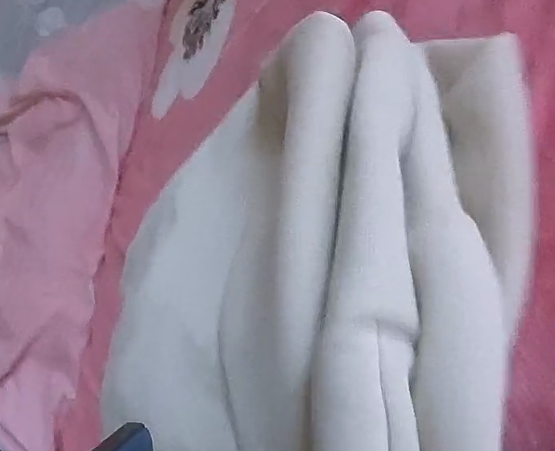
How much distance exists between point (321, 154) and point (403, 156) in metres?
0.018

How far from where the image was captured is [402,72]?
0.142m

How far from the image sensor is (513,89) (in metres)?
0.142

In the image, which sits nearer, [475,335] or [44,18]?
[475,335]

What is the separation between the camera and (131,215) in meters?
0.561

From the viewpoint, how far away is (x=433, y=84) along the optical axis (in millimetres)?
152

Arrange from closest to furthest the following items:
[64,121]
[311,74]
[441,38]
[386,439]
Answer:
1. [386,439]
2. [311,74]
3. [441,38]
4. [64,121]

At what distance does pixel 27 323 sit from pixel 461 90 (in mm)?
588

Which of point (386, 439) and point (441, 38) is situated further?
point (441, 38)

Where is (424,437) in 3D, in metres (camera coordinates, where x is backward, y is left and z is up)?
(-0.098, -0.025, -0.036)

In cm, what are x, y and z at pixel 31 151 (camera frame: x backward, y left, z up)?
(-70.8, 30.4, 9.7)

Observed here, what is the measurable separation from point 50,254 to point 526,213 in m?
0.595

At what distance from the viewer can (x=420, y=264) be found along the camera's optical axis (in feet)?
0.379

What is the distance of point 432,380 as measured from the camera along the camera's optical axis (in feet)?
0.332

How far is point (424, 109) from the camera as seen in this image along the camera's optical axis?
0.142m

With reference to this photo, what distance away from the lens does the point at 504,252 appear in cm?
12.6

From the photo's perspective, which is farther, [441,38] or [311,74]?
[441,38]

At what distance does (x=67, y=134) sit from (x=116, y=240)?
0.184 m

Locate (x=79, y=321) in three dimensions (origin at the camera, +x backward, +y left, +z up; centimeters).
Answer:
(-59.6, 20.5, -9.6)

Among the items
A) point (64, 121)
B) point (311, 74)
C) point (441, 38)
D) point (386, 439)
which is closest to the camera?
point (386, 439)

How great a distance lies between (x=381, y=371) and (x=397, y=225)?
30 mm

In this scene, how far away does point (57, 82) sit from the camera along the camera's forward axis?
2.324 ft

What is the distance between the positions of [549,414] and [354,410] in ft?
0.151
